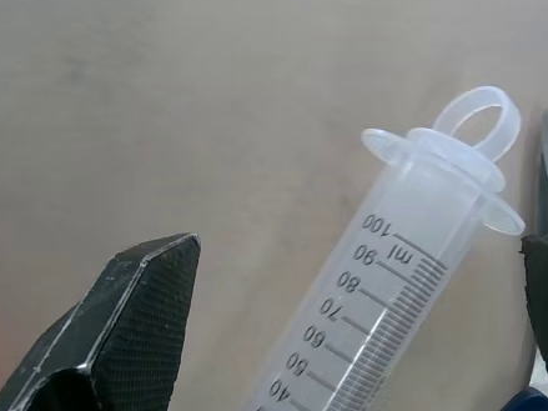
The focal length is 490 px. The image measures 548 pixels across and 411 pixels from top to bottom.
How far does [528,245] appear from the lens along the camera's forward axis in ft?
0.312

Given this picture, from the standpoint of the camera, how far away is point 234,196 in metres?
0.157

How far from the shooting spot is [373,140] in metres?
0.142

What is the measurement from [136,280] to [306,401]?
7.2 cm

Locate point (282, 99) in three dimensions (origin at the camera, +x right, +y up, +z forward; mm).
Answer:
(3, 35, 162)

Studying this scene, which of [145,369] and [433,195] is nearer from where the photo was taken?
[145,369]

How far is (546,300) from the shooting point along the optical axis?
86 millimetres

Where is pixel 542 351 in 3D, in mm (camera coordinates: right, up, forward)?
(50, -27, 86)

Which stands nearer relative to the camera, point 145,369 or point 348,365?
point 145,369

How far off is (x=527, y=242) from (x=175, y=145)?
0.359 feet

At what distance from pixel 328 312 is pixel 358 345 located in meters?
0.011

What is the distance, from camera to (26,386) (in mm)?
58

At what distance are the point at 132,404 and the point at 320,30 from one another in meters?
0.136

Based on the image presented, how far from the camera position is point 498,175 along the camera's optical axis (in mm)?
126

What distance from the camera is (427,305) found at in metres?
0.126

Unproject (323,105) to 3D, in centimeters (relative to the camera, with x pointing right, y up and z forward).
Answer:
(1.6, 3.2, 16.0)

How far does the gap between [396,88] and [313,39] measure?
3.3 centimetres

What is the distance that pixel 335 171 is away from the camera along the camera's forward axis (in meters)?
0.155

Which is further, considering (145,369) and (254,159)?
(254,159)

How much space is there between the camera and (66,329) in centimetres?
6.5
